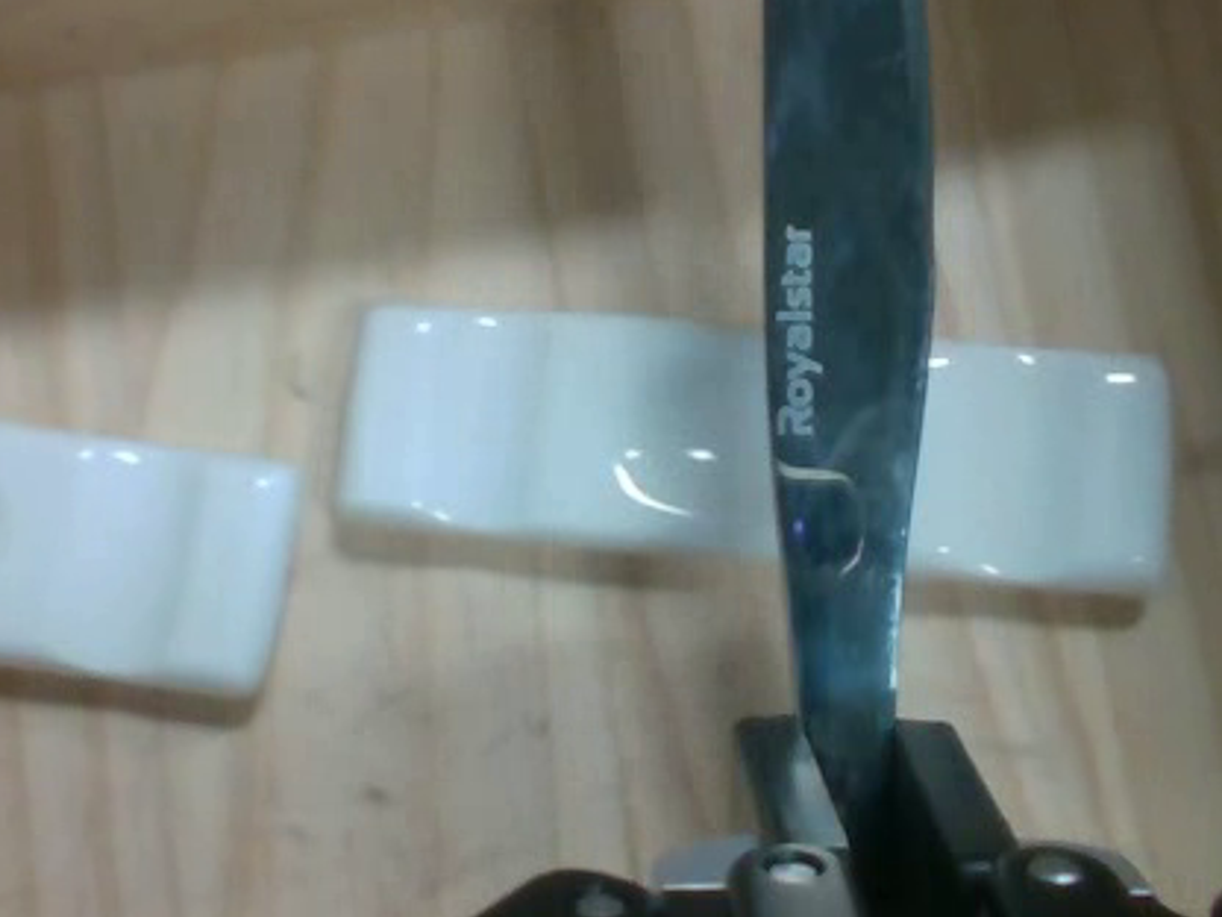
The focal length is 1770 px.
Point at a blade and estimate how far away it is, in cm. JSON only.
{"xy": [850, 60], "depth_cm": 16.8}
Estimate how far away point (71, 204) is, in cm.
25.8
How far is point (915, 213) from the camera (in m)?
0.17
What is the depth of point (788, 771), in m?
0.17
